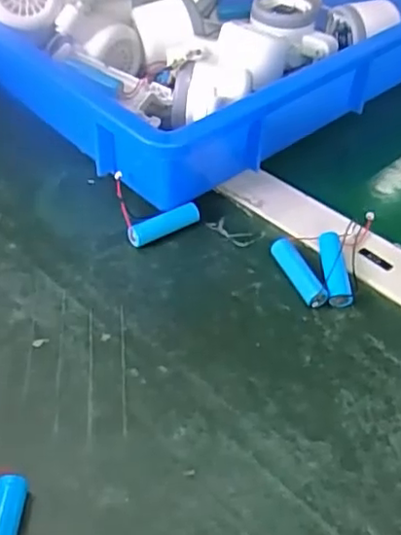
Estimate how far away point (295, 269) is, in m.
0.38
